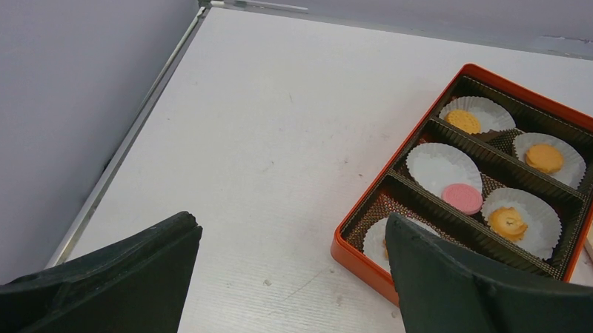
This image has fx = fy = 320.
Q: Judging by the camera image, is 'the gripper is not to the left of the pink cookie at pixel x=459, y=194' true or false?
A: false
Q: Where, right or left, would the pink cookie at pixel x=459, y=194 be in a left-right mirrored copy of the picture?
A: left
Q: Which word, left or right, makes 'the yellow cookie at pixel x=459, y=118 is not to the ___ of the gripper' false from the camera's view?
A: right
